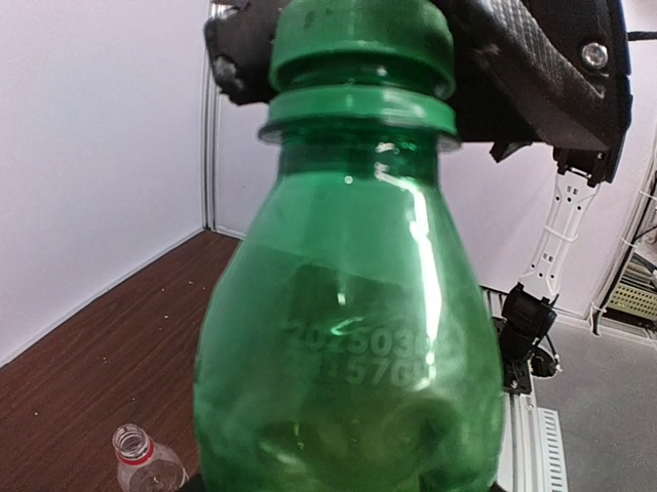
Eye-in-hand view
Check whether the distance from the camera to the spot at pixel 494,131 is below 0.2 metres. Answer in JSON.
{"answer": true}
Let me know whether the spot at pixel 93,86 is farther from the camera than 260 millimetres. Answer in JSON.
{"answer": true}
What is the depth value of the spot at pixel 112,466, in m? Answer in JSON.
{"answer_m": 0.292}
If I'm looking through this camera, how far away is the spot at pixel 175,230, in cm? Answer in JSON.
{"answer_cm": 78.0}
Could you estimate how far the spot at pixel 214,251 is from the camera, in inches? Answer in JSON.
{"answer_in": 30.1}
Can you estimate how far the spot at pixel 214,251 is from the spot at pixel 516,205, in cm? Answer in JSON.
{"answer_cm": 67.8}
